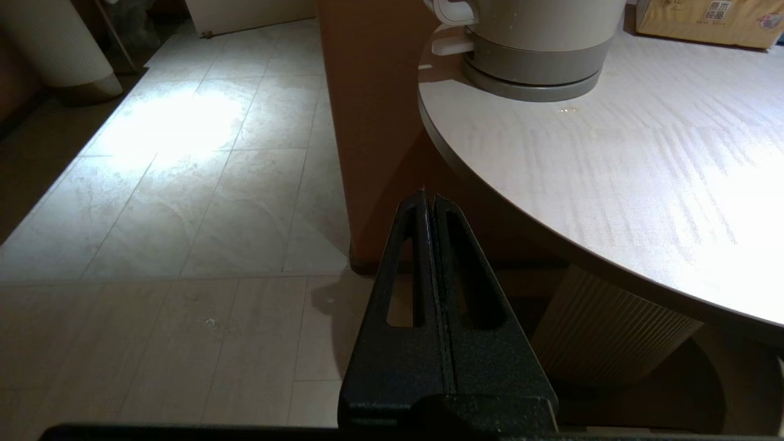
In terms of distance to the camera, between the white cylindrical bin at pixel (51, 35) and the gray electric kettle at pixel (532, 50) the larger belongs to the white cylindrical bin.
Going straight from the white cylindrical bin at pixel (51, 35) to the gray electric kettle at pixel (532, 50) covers 1830mm.
